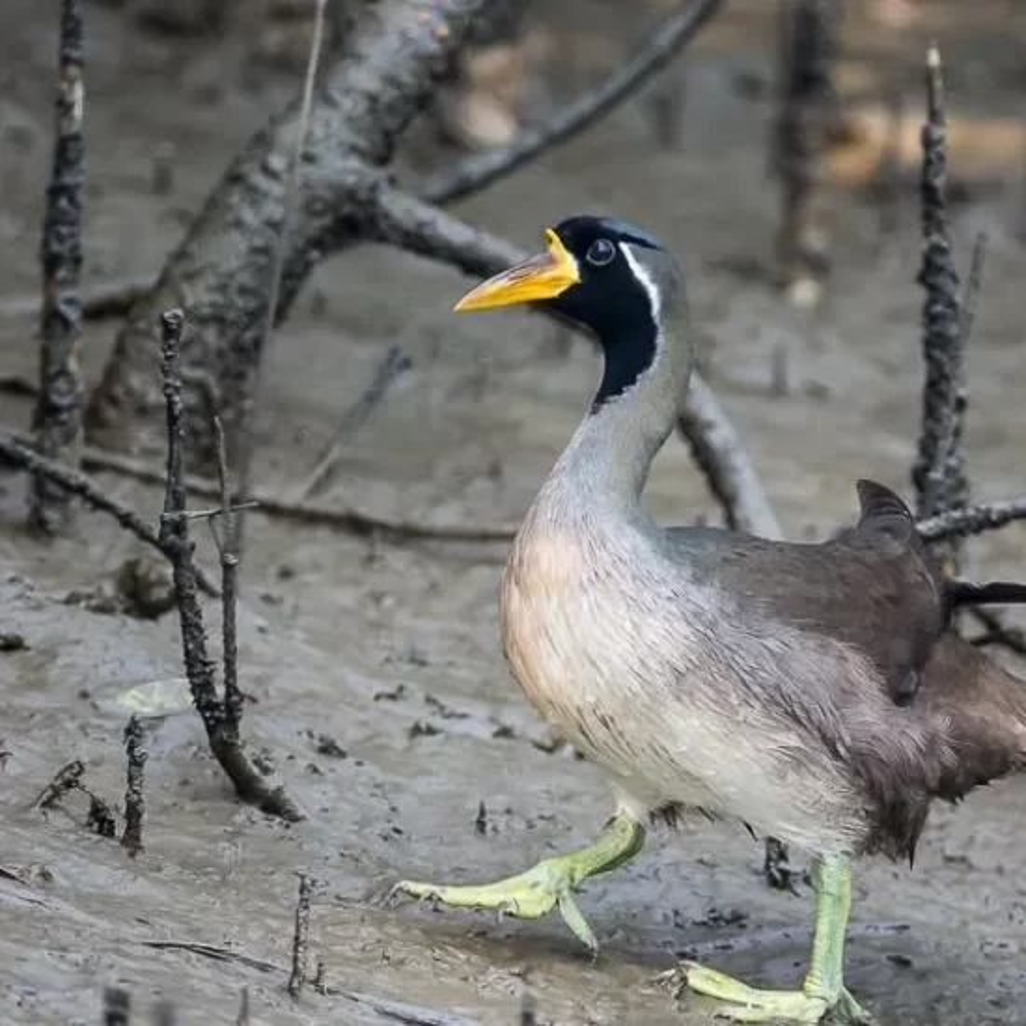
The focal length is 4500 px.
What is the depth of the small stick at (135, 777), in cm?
893.0
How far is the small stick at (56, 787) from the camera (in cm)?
915.6
